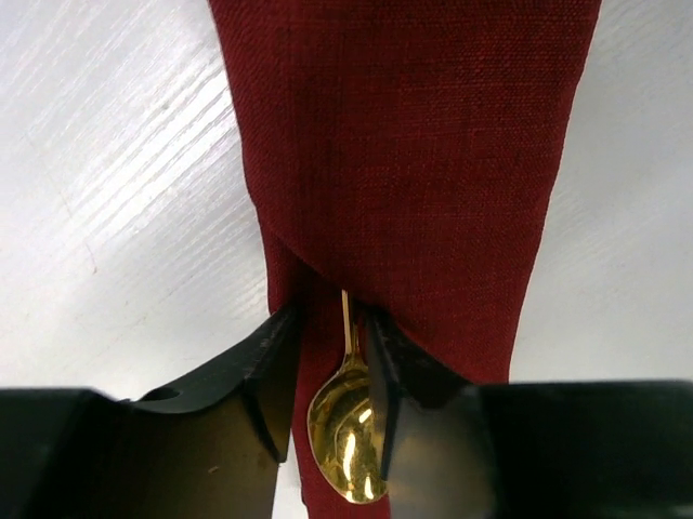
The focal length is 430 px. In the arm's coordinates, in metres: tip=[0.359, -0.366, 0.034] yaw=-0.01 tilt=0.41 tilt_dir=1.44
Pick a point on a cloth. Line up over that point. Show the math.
Cloth: pixel (403, 123)
Where the gripper would land: (332, 309)
Error right in the picture: about 0.020 m
Error up in the picture: about 0.063 m
Picture right, in the arm's axes = (cos(yaw), sin(yaw)) = (cos(-0.01), sin(-0.01)) = (1.000, -0.010)
Picture up, in the arm's axes = (-sin(yaw), cos(yaw)) = (0.010, 1.000)
Move = error right * picture right + error up * picture up = 0.020 * (1.000, -0.010) + 0.063 * (0.010, 1.000) = (0.021, 0.063) m
Target = tip + move = (0.359, -0.366) + (0.021, 0.063) = (0.380, -0.303) m
Length of the move = sqrt(0.021^2 + 0.063^2) = 0.066 m
Lined up to begin with (within 0.02 m)? 0.066 >= 0.02, so no
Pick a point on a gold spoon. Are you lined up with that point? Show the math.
Gold spoon: pixel (340, 413)
Where the gripper would land: (332, 309)
Error right in the picture: about 0.001 m
Error up in the picture: about -0.044 m
Picture right, in the arm's axes = (cos(yaw), sin(yaw)) = (cos(-0.01), sin(-0.01)) = (1.000, -0.010)
Picture up, in the arm's axes = (-sin(yaw), cos(yaw)) = (0.010, 1.000)
Move = error right * picture right + error up * picture up = 0.001 * (1.000, -0.010) + (-0.044) * (0.010, 1.000) = (0.001, -0.044) m
Target = tip + move = (0.359, -0.366) + (0.001, -0.044) = (0.360, -0.410) m
Length of the move = sqrt(0.001^2 + (-0.044)^2) = 0.044 m
Lined up (within 0.02 m)? 0.044 >= 0.02, so no
